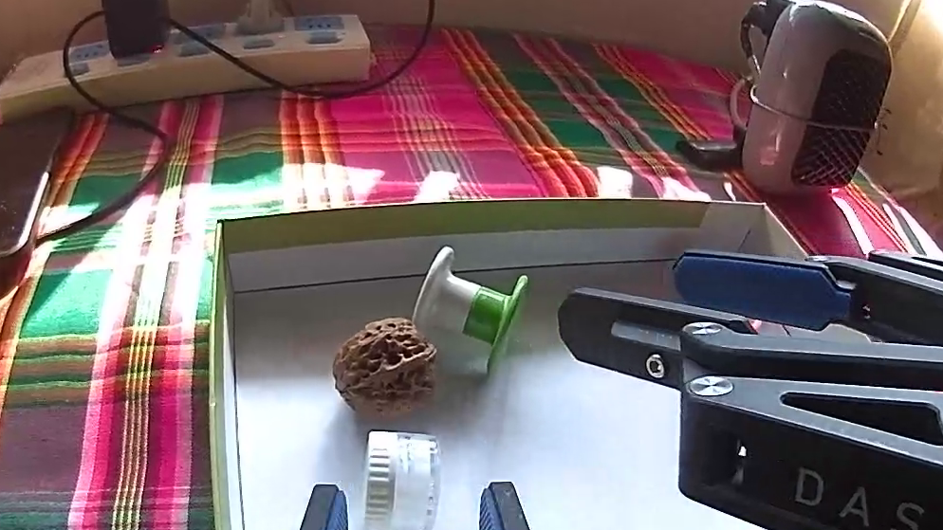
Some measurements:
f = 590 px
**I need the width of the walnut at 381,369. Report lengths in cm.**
3.0cm.

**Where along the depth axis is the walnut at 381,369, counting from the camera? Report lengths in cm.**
16.6cm.

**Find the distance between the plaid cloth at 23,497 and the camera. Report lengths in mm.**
152mm.

